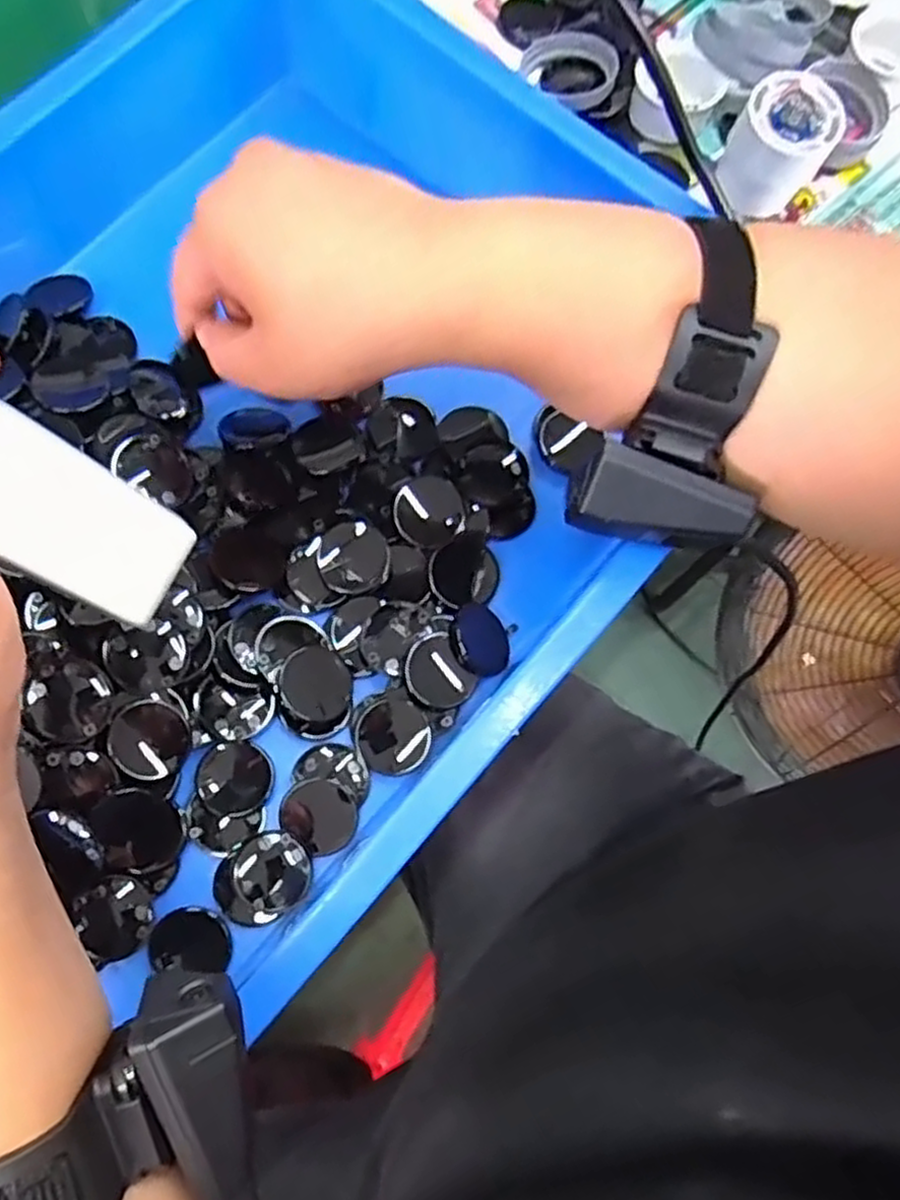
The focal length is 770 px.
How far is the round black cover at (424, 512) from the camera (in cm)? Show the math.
Opposite edges: (428, 475), (428, 550)
Real span: about 3.9 cm
Apparent span = 550 - 475 = 75 px
Distance from the camera = focal length * real span / apparent span = 770 * 3.9 / 75 = 40.0 cm
